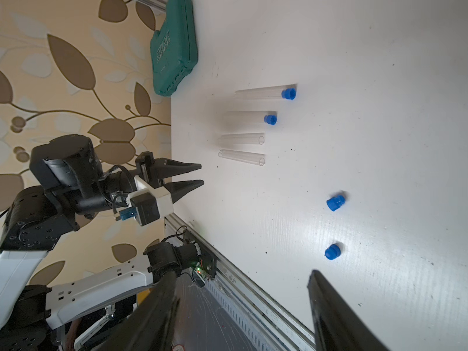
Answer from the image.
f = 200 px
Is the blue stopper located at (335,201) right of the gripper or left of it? right
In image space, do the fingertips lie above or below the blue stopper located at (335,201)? below
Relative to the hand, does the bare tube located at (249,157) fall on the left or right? right
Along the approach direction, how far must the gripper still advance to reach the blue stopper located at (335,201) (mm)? 158mm
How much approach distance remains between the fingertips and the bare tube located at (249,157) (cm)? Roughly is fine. 31cm
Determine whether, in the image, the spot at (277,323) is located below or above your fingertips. below
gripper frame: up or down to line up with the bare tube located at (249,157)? down
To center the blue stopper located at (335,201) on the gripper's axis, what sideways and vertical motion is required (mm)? right by 129mm, then down by 63mm
